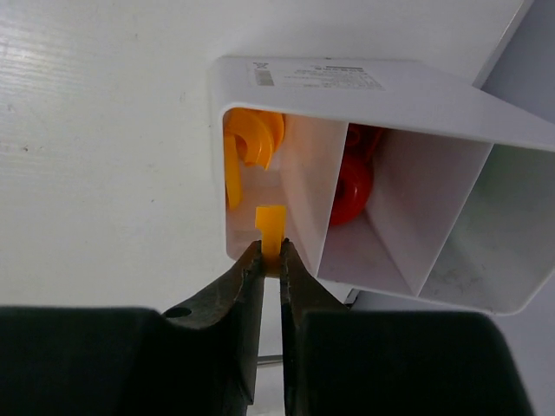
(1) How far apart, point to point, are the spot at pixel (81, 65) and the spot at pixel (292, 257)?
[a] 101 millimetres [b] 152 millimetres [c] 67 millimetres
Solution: b
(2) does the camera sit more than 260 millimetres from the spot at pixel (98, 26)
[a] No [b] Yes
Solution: a
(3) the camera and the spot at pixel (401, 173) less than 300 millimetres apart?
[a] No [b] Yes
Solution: b
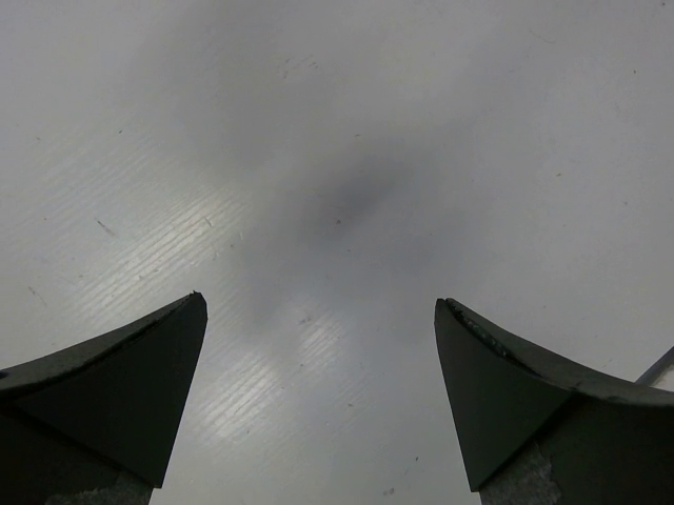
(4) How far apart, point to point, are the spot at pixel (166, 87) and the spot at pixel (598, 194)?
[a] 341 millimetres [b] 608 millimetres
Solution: a
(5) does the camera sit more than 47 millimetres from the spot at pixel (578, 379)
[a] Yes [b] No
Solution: a
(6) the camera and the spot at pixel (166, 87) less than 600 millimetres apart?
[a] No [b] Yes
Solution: b
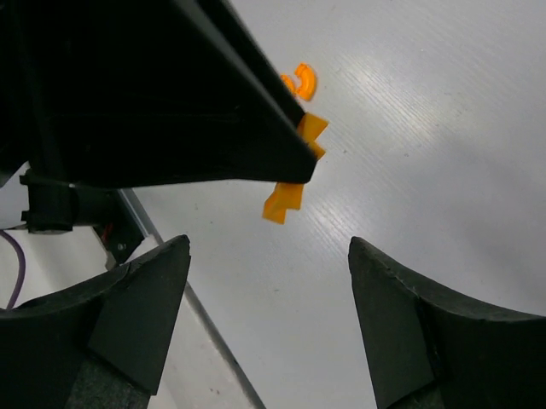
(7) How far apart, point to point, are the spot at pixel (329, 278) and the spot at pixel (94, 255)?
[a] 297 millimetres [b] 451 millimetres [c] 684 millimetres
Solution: b
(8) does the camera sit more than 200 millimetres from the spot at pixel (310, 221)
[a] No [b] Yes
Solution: b
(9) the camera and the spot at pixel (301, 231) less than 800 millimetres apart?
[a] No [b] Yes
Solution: b
